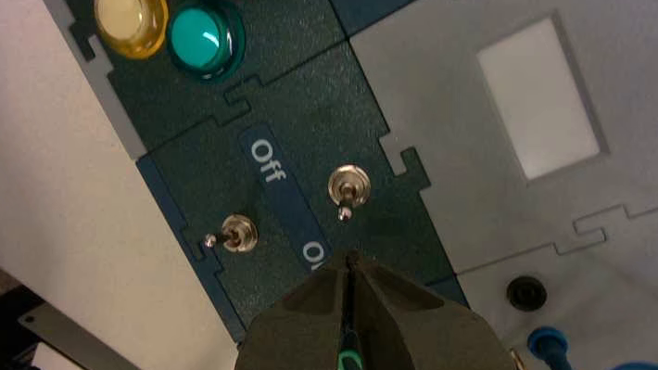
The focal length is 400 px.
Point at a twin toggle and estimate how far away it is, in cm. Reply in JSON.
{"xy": [234, 236], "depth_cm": 16.8}
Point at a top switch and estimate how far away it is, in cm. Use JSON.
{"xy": [346, 188], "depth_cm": 15.6}
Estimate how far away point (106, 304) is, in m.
0.33
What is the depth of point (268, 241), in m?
0.17
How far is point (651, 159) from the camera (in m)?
0.13
